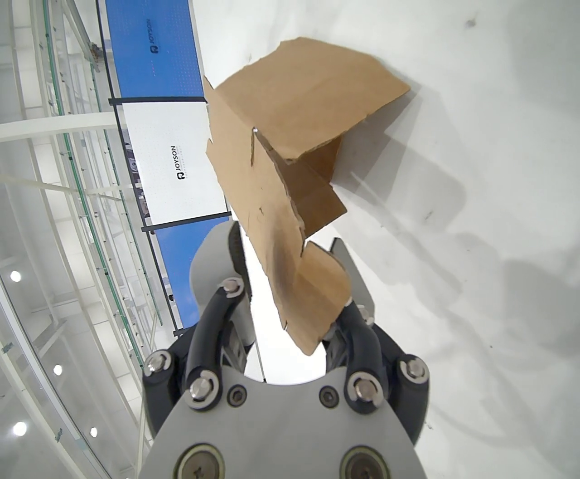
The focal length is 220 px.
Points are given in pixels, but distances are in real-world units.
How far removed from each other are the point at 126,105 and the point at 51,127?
2.602 ft

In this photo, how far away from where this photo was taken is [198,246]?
268.4 centimetres

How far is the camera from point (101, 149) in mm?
3982

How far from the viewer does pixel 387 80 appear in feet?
0.356

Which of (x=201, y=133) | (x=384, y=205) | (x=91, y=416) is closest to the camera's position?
(x=384, y=205)

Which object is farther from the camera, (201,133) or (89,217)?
(89,217)

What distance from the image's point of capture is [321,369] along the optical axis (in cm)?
27.3

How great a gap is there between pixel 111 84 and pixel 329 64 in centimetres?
315.2

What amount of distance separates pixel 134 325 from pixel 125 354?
1.903 feet

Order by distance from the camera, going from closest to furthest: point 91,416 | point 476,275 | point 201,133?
point 476,275, point 201,133, point 91,416

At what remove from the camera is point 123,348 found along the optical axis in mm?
4375

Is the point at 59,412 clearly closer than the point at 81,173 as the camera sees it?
Yes

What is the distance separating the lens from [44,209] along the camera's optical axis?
3271 millimetres

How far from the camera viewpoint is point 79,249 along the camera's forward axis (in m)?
3.750

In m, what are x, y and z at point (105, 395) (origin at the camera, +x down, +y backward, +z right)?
(3.011, -4.021, -3.521)

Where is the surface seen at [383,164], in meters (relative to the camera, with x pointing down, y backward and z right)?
(-0.048, -0.130, 0.062)

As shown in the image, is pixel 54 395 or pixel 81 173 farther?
pixel 81 173

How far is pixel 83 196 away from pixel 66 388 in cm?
338.1

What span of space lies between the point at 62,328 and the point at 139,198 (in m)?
3.152

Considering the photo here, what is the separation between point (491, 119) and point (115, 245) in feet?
18.117

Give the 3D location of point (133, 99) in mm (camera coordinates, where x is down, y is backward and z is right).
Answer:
(-1531, -2180, -1570)

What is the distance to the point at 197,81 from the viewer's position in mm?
2408

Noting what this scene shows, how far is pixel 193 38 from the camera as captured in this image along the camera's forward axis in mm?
2308
